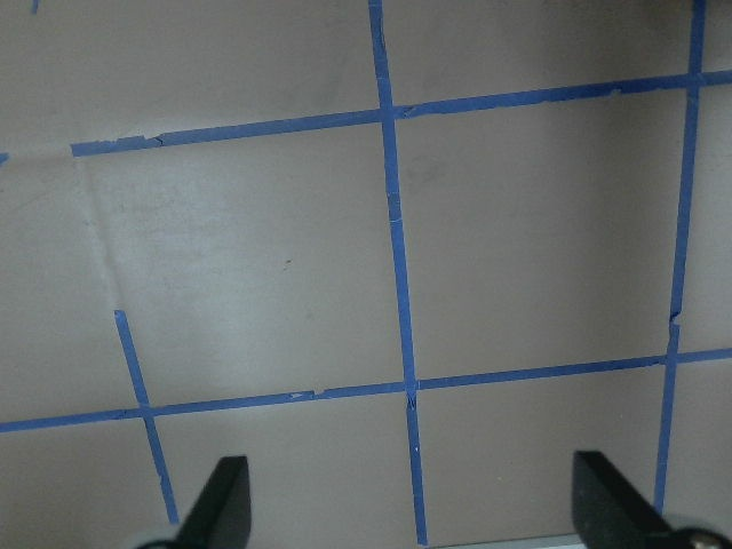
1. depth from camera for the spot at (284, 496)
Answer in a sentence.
The distance between the lens and the spot at (284, 496) is 517 mm.
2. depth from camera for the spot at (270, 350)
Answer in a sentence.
The distance between the lens and the spot at (270, 350) is 467 mm.
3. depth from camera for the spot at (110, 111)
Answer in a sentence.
The distance between the lens and the spot at (110, 111) is 402 mm.
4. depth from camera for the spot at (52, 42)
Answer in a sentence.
The distance between the lens and the spot at (52, 42) is 387 mm.
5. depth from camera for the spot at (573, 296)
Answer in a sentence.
The distance between the lens and the spot at (573, 296) is 455 mm.
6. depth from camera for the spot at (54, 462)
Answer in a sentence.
The distance between the lens and the spot at (54, 462) is 502 mm.
